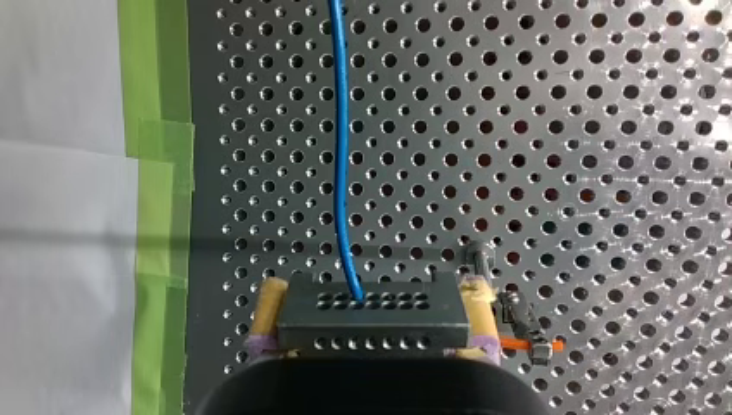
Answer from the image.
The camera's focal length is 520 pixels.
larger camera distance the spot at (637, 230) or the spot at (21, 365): the spot at (21, 365)
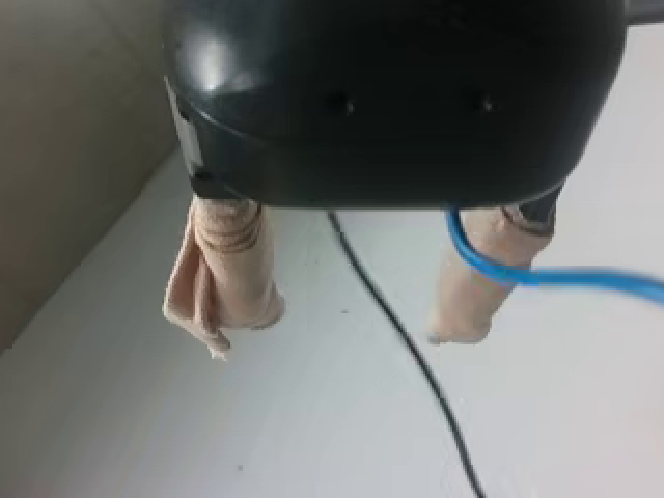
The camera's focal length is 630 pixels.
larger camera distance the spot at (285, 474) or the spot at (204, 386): the spot at (204, 386)
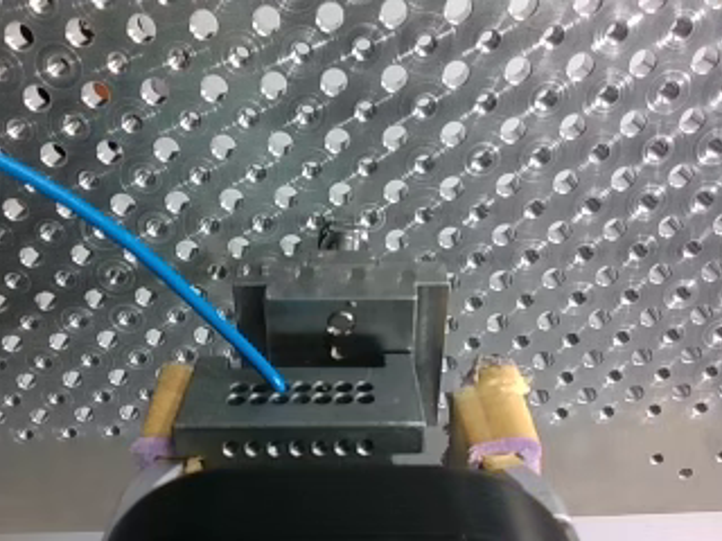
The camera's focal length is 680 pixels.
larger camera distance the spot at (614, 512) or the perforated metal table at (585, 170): the spot at (614, 512)
